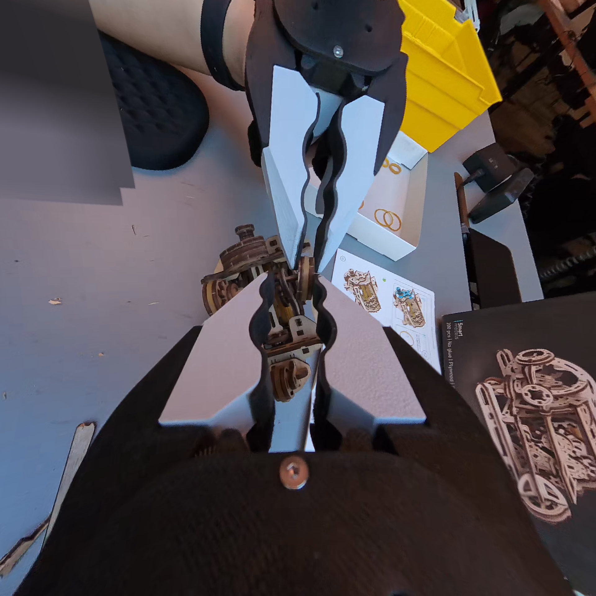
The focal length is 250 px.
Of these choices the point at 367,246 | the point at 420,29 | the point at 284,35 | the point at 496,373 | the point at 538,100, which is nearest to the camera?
the point at 284,35

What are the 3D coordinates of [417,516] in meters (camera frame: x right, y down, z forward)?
(0.021, 0.039, 0.044)

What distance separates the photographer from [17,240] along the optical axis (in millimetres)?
171

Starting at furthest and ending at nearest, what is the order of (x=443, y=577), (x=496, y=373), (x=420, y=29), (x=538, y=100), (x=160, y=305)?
1. (x=538, y=100)
2. (x=420, y=29)
3. (x=496, y=373)
4. (x=160, y=305)
5. (x=443, y=577)

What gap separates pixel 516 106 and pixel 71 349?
478.0cm

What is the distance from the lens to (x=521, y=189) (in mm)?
374

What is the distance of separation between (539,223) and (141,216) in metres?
2.548

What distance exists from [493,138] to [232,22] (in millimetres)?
639

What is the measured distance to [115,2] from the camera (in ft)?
0.667

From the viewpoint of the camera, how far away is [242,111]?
29.2 cm

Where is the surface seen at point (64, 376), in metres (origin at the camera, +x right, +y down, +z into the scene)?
(-0.147, 0.050, 0.158)

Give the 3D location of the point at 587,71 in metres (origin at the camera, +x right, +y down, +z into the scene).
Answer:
(1.628, -1.272, 1.405)

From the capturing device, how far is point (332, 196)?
0.459 feet

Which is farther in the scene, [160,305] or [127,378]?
[160,305]

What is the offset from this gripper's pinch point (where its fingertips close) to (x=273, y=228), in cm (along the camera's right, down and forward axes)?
(-2.3, -5.8, 10.3)

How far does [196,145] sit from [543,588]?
1.042 feet

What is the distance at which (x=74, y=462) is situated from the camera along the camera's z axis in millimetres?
145

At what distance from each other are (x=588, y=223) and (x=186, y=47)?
243.1 centimetres

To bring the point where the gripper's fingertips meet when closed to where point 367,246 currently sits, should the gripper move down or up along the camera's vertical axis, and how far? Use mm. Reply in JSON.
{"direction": "up", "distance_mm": 48}

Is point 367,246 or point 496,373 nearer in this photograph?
point 496,373

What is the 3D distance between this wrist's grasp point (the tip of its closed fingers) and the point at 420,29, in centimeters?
55.2

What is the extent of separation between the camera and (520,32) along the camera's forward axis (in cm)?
278.7

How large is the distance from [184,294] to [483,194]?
1.738 feet

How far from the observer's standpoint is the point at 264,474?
0.050 metres

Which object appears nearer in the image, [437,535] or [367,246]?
[437,535]

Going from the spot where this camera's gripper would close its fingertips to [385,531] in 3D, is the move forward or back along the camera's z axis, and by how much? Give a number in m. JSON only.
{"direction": "back", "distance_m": 0.111}

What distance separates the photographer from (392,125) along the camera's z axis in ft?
0.469
